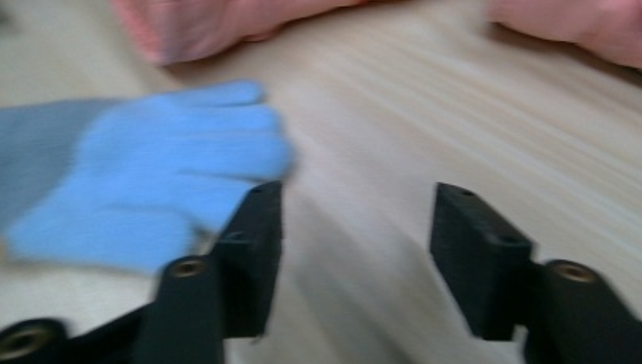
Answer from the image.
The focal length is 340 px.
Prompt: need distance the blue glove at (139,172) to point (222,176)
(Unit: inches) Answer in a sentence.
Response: Measured point to point, the blue glove at (139,172) and point (222,176) are 1.2 in apart.

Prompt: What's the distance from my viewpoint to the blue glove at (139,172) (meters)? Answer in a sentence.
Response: Measured from the camera, the blue glove at (139,172) is 0.130 m away.

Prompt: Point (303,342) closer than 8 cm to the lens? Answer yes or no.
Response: No

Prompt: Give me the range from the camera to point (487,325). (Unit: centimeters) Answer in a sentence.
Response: Point (487,325) has a depth from the camera of 7.0 cm.

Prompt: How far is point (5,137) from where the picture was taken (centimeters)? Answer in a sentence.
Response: Seen from the camera, point (5,137) lies at a depth of 13.7 cm.

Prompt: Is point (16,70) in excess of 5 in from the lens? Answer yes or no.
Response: Yes

